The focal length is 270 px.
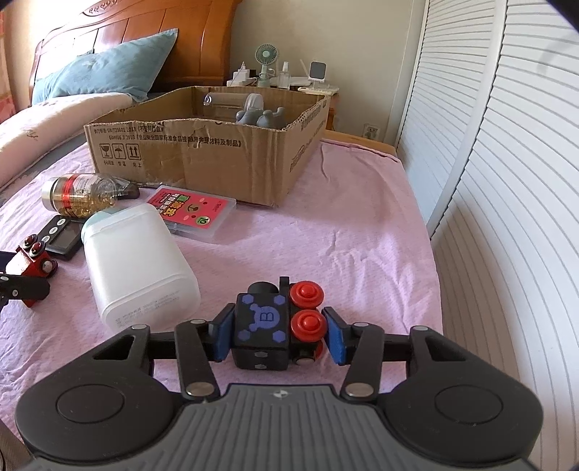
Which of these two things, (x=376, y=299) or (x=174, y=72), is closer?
(x=376, y=299)

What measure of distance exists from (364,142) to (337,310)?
0.35 m

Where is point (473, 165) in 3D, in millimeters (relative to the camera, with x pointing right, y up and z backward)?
(388, 169, -427)

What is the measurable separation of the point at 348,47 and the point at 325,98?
37.94 inches

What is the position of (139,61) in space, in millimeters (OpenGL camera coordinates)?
(-601, 792, -814)

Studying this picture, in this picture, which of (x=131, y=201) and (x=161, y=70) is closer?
(x=131, y=201)

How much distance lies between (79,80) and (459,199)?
151.2 centimetres

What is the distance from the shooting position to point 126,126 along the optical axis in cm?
22.3

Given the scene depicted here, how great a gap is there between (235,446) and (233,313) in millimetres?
84

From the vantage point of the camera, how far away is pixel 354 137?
1.446 ft

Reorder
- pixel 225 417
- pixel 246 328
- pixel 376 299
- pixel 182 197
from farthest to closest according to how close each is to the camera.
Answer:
pixel 182 197 → pixel 376 299 → pixel 246 328 → pixel 225 417

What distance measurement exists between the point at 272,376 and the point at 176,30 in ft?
4.57

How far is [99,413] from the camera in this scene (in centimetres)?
4.0

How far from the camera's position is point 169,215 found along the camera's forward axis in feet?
0.73

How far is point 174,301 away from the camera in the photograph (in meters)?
0.14

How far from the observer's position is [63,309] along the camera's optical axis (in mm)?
149

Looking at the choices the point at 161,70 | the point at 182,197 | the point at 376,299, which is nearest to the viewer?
the point at 376,299

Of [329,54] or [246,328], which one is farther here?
[329,54]

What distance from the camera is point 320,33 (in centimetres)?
94.4

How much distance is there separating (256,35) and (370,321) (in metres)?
1.35

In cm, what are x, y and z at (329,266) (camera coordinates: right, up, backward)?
(3.7, -1.3, -20.6)

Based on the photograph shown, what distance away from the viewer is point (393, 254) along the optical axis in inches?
8.47

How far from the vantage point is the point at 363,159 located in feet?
1.19
